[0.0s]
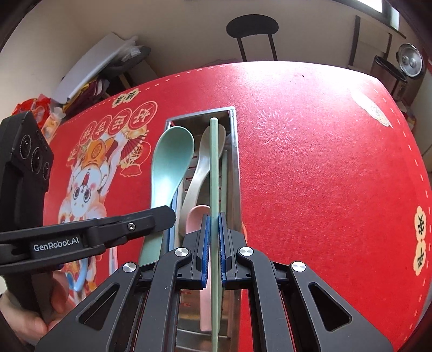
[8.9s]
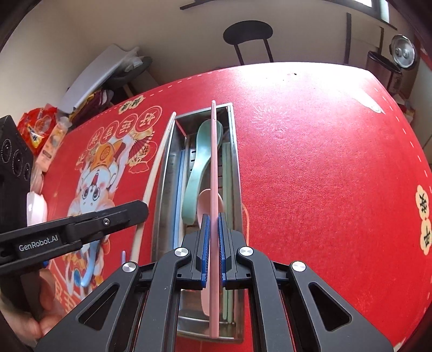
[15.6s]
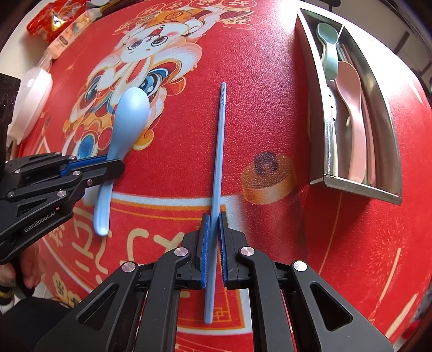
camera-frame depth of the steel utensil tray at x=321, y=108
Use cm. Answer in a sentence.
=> The range from the camera to the steel utensil tray at x=321, y=108 is 9.6 cm.
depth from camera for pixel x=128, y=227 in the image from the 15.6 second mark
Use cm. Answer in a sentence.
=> The camera sees pixel x=128, y=227 in the image from the 15.6 second mark at a depth of 13.7 cm.
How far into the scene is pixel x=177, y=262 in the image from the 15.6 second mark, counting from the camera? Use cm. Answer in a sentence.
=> The image puts pixel x=177, y=262 in the image from the 15.6 second mark at a depth of 7.1 cm.
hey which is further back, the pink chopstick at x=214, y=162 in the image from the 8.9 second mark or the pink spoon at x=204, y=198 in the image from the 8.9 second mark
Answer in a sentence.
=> Seen from the camera, of the pink chopstick at x=214, y=162 in the image from the 8.9 second mark and the pink spoon at x=204, y=198 in the image from the 8.9 second mark the further one is the pink spoon.
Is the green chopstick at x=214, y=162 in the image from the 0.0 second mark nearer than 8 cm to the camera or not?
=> no
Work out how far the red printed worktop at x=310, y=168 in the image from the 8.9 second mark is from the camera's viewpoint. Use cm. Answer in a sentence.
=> Looking through the camera, the red printed worktop at x=310, y=168 in the image from the 8.9 second mark is about 18.7 cm away.
